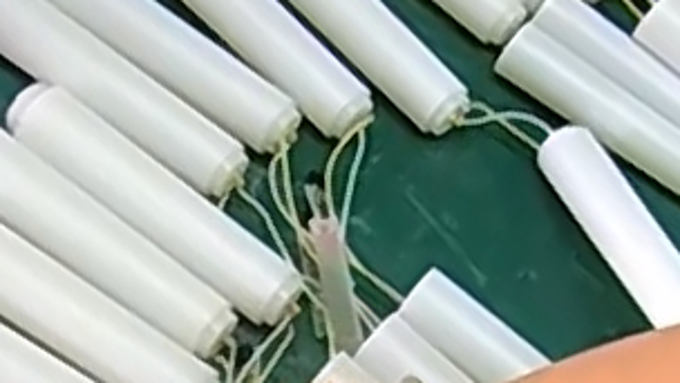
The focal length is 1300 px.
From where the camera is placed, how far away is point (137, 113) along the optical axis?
34.1 centimetres

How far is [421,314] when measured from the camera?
12.78 inches

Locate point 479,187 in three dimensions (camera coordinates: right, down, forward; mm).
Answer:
(39, -1, 362)

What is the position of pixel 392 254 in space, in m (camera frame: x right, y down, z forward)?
(0.014, 0.017, 0.350)

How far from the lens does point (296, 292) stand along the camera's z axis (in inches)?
12.80

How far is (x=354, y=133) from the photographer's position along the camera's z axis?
35.2 centimetres

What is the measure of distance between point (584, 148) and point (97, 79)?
133mm

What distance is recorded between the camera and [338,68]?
1.170 feet

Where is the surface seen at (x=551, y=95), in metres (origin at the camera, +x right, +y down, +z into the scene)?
(0.059, -0.027, 0.362)

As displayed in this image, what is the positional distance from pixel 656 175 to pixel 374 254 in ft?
0.26

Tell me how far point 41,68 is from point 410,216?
0.11 metres

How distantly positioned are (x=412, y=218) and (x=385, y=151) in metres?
0.02

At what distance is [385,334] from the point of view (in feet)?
1.04

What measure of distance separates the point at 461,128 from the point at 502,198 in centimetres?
2.3

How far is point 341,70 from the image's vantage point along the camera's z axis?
1.169 feet

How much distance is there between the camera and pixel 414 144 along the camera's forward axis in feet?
1.20

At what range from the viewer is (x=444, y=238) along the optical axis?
13.92 inches
